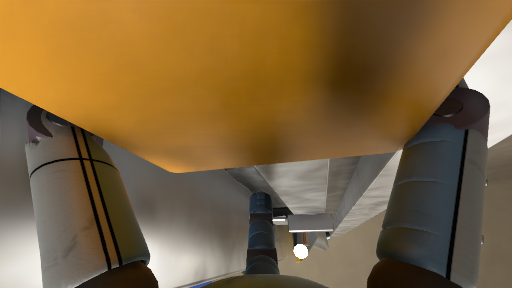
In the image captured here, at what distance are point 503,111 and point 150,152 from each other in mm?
159

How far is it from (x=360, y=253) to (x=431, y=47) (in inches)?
171.74

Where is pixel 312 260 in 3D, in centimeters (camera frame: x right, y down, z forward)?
(93.5, 192.8, 380.1)

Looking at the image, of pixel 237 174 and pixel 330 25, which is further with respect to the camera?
pixel 237 174

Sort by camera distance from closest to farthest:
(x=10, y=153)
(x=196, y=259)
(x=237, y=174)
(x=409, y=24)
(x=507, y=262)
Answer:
(x=409, y=24) → (x=10, y=153) → (x=196, y=259) → (x=237, y=174) → (x=507, y=262)

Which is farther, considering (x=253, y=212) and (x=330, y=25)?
(x=253, y=212)

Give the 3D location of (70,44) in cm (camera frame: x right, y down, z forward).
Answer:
(-2.8, -1.5, 3.4)

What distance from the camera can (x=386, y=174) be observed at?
0.206 m

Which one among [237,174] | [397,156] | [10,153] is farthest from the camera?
[237,174]

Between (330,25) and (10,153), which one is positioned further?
(10,153)

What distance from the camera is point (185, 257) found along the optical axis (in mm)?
196

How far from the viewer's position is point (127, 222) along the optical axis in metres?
0.055

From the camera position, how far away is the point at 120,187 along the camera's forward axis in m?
0.061

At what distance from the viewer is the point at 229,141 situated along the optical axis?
66 mm

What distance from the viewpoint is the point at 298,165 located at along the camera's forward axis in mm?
150

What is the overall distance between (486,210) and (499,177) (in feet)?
1.781

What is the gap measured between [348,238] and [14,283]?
14.172ft

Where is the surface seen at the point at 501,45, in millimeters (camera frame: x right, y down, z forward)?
(79, -32, 74)

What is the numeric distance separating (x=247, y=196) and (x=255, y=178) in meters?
0.053

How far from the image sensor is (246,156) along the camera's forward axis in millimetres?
76

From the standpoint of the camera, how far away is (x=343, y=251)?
12.272 ft

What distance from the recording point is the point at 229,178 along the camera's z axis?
0.320m

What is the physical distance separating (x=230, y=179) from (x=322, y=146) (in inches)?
10.42
